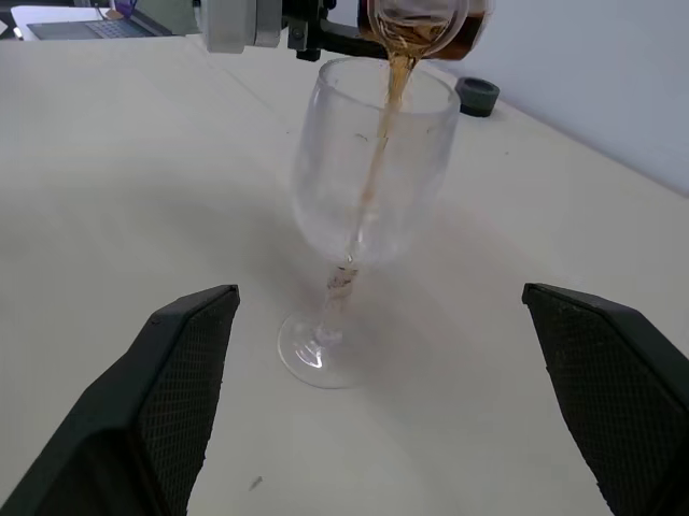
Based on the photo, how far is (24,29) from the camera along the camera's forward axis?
37.38 inches

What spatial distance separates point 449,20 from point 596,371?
0.164m

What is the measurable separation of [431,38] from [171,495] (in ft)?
0.629

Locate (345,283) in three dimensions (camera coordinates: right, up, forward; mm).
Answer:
(3, -14, 246)

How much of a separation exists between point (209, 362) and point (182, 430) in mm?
15

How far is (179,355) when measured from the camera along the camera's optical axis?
0.068m

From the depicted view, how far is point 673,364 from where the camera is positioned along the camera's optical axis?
0.064 metres

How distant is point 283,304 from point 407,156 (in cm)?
16.8

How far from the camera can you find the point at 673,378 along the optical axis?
0.202ft

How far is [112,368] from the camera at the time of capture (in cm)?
6.5

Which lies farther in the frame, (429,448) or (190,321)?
(429,448)

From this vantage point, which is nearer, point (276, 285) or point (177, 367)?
point (177, 367)

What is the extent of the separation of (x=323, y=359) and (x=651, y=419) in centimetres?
23.2

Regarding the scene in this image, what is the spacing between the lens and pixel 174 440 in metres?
0.066

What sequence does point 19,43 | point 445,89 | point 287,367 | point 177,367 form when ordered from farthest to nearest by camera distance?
point 19,43 → point 287,367 → point 445,89 → point 177,367

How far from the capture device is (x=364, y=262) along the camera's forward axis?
0.700ft

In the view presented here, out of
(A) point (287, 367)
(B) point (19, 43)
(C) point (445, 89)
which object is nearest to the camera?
(C) point (445, 89)

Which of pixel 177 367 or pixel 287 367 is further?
pixel 287 367

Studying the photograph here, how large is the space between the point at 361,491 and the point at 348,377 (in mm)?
70

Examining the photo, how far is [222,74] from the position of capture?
614mm

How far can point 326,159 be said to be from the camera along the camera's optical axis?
0.604 feet

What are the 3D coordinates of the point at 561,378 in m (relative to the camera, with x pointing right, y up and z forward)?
(0.045, -0.025, 0.087)

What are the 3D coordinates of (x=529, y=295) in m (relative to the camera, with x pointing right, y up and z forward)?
(0.045, -0.009, 0.102)
